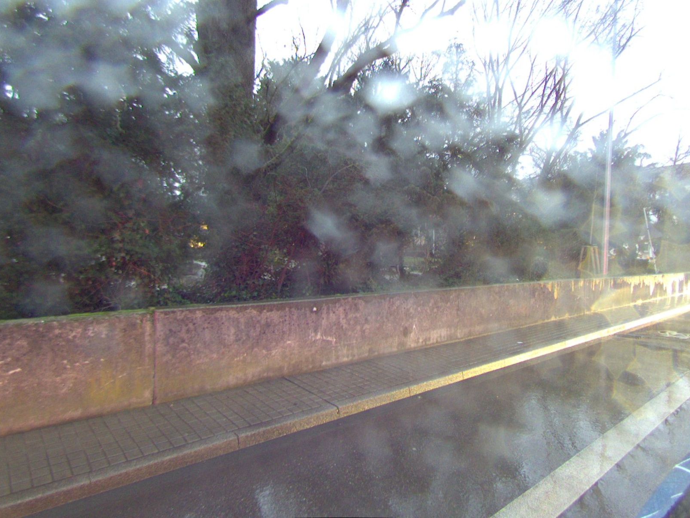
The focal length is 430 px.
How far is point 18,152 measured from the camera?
5268mm

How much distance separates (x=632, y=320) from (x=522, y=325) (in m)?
3.08

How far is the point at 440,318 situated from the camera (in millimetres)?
6502

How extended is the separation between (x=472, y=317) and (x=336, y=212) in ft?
9.21

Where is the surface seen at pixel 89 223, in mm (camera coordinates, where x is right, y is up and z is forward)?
(-3058, 410, 5134)

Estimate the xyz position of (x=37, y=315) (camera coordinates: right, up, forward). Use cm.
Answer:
(-340, -60, 474)

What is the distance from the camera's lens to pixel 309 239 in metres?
6.38

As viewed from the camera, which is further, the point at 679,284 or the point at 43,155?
the point at 679,284

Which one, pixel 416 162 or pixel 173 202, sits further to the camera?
pixel 416 162

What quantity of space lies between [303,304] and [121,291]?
276 cm

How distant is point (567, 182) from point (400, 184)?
1487 cm

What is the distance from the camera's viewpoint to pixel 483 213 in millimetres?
8783

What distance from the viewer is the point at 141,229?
6.56 m

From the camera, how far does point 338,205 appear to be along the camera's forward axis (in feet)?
21.0

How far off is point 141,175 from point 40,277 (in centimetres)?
172

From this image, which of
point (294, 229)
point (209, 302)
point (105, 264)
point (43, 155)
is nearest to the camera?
point (43, 155)

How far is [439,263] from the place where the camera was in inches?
368

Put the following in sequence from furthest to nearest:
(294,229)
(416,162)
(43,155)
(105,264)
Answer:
(416,162) → (294,229) → (105,264) → (43,155)

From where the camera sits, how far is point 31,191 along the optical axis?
4841mm

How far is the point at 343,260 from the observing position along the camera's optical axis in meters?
6.96

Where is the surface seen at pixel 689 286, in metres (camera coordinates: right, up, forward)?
(13.36, -1.03, 16.59)

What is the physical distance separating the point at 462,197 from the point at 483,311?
8.24ft
